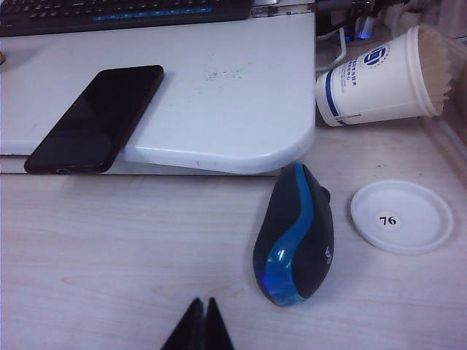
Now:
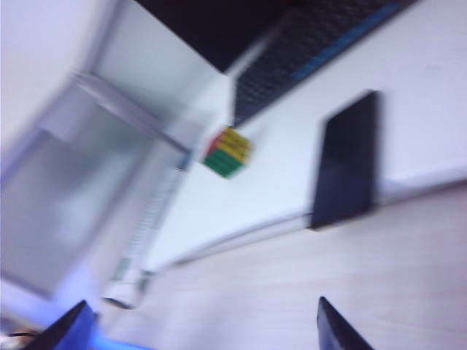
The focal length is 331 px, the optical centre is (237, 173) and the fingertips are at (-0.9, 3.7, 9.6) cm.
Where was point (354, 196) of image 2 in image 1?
[94, 151]
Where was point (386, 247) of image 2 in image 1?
[107, 214]
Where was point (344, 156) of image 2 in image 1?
[102, 110]
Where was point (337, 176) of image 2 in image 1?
[84, 127]
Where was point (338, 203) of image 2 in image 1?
[74, 154]
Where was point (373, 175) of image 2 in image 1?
[127, 141]
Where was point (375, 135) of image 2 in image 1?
[145, 108]
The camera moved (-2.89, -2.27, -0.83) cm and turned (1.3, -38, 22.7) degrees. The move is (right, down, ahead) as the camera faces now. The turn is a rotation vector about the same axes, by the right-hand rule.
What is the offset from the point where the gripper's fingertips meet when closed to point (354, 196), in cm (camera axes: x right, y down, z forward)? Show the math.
In image 1: (94, 151)
Lens distortion: small
With the camera's turn undone = (94, 151) rotated by (-1.3, 38, -22.7) degrees = (322, 170)
Shift in x = 322 − 354 = -32 px
Pixels from centre = 322 − 237 = 85 px
Depth = (focal length × move right − pixels from centre × move ahead) / shift = (331 × (-2.89) − 85 × (-0.83)) / (-32) = (-956.59 − (-70.55)) / (-32) = -886.04 / (-32) = 27.7 cm
Right of the camera = (x − centre x) × depth / focal length = (354 − 237) × 27.7 / 331 = 9.8 cm
Down from the camera = (y − centre y) × depth / focal length = (196 − 173) × 27.7 / 331 = 1.9 cm
Offset = (right, down, depth) − fingertips = (9.8, 1.9, 27.7) − (-0.9, 3.7, 9.6) = (10.7, -1.8, 18.1) cm
Between the fingers? no
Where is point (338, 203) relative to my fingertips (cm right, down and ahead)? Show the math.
In image 1: (74, 154)
Lens distortion: small
With the camera's turn undone = (74, 154) rotated by (-1.3, 38, -22.7) degrees = (307, 180)
Shift in x = 307 − 338 = -31 px
Pixels from centre = 307 − 237 = 70 px
Depth = (focal length × move right − pixels from centre × move ahead) / shift = (331 × (-2.89) − 70 × (-0.83)) / (-31) = (-956.59 − (-58.1)) / (-31) = -898.49 / (-31) = 29.0 cm
Right of the camera = (x − centre x) × depth / focal length = (338 − 237) × 29.0 / 331 = 8.8 cm
Down from the camera = (y − centre y) × depth / focal length = (203 − 173) × 29.0 / 331 = 2.6 cm
Offset = (right, down, depth) − fingertips = (8.8, 2.6, 29.0) − (-0.9, 3.7, 9.6) = (9.7, -1.1, 19.4) cm
Between the fingers? no
